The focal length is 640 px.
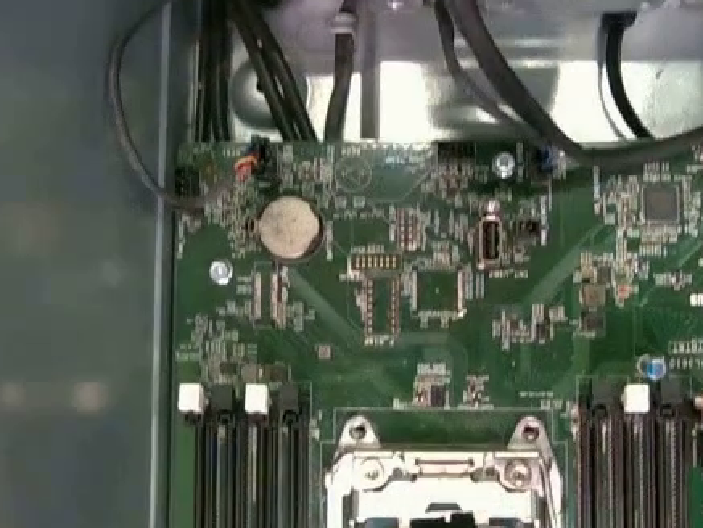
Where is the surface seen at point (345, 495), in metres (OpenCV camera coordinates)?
(-0.002, 0.074, 0.203)

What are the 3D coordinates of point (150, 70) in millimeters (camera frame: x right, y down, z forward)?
(-63, -61, 211)

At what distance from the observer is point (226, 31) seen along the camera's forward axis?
0.243 meters

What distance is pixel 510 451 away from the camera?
0.197m

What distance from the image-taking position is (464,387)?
0.673 feet

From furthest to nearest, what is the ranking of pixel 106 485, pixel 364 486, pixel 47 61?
pixel 364 486
pixel 106 485
pixel 47 61

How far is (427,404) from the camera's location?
0.206m

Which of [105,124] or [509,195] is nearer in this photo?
[105,124]

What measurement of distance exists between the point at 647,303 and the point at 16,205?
7.09 inches

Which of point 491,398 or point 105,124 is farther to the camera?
point 491,398

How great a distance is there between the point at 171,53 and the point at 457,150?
4.05 inches

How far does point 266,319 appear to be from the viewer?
0.215 metres

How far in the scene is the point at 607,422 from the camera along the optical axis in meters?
0.195

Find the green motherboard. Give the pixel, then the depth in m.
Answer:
[428, 280], 0.210 m

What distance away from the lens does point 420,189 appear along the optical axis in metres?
0.214

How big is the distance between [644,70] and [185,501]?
0.710ft

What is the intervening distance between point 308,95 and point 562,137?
99 mm

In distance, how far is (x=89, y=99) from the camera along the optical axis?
0.579 feet
